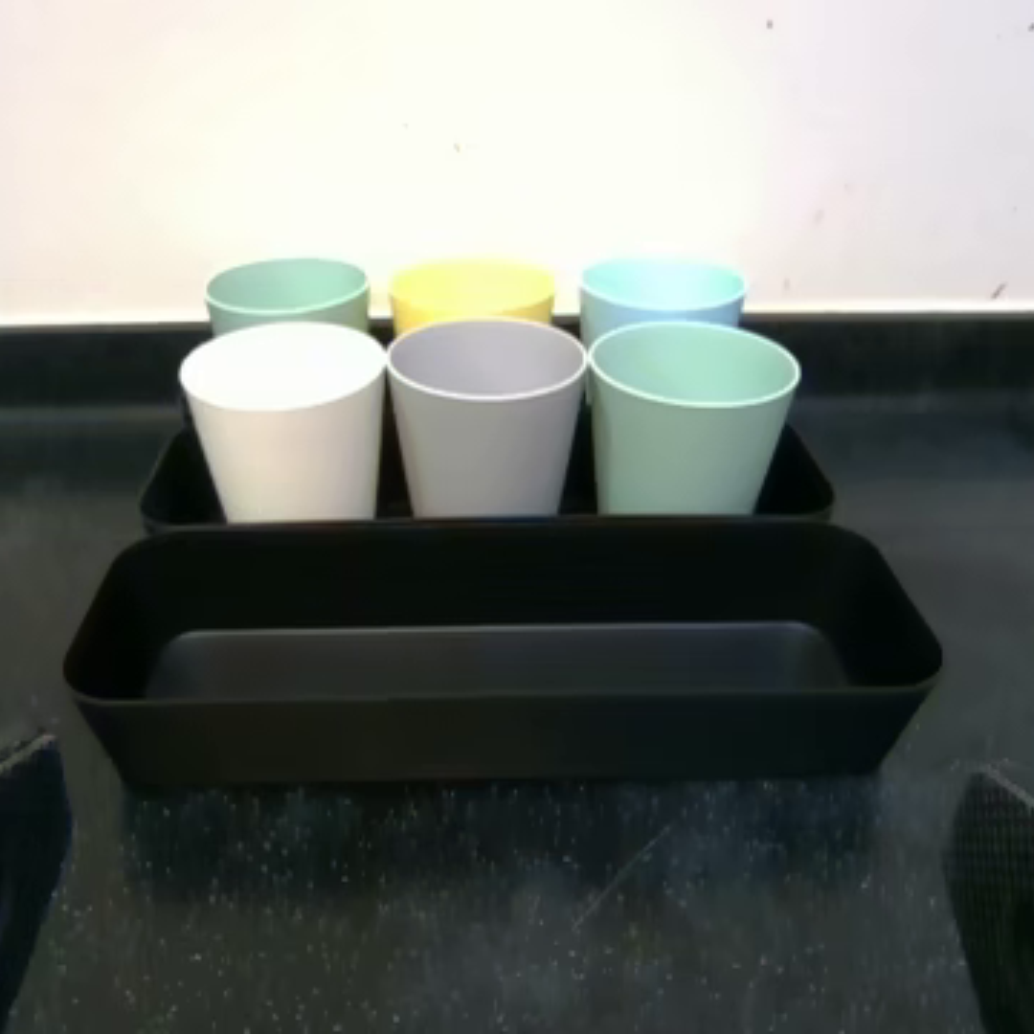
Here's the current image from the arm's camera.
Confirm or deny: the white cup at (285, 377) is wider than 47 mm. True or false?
true

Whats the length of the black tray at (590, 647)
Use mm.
approx. 288 mm

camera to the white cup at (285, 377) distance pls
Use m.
approx. 0.401 m

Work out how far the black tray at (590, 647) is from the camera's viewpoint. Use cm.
approx. 37.1 cm

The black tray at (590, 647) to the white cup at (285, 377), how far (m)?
approx. 0.172 m

